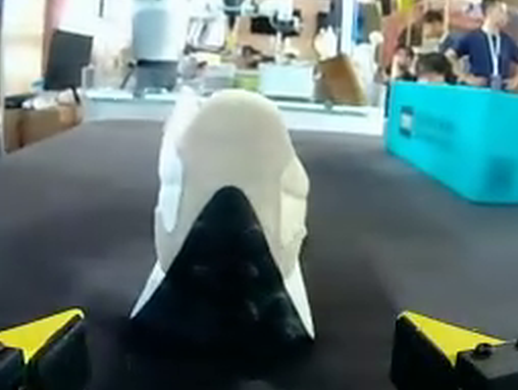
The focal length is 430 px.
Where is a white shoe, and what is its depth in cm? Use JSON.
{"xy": [223, 288], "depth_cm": 18.2}
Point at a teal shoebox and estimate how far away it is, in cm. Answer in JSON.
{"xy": [504, 150], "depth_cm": 46.3}
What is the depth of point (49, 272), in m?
0.262
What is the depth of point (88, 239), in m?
0.321
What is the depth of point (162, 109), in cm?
150.2
